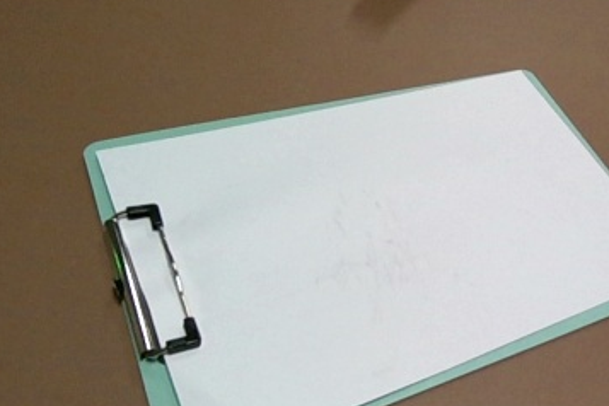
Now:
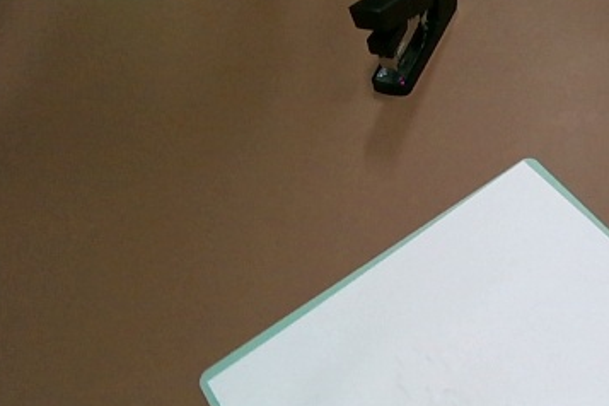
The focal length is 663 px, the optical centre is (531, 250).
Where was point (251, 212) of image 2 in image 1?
[207, 17]
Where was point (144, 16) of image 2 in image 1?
out of view
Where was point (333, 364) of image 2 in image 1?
[262, 179]
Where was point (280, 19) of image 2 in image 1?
out of view
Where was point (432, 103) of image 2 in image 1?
out of view
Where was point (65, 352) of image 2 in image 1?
out of view
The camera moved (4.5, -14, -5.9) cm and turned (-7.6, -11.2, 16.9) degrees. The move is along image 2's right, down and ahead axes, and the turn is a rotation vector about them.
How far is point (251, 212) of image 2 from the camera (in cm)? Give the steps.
Same point in image 1: (207, 17)
Lens distortion: small
With the camera's turn undone = (207, 17) rotated by (7.6, 11.2, -16.9) degrees = (281, 22)
Parallax in y = 22 - 212 = -190 px
Pixels from centre = 22 - 250 = -228 px
Depth = (focal length × move down - pixels from centre × move ahead) / parallax = (663 × (-14) - (-228) × (-5.9)) / (-190) = (-9282 - 1345.2) / (-190) = -10627.2 / (-190) = 55.9 cm
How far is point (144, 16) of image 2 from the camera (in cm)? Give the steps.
Same point in image 1: out of view, so can't triangulate
Depth ≈ 71.6 cm
